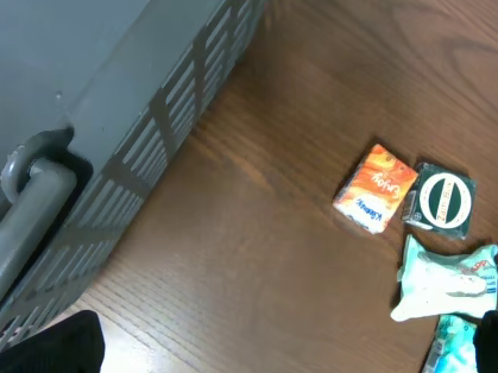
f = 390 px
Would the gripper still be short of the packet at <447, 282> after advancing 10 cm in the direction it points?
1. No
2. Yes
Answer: 2
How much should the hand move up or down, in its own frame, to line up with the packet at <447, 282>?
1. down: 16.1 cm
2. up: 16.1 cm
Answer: 1
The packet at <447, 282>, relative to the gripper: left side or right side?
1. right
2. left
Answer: 1
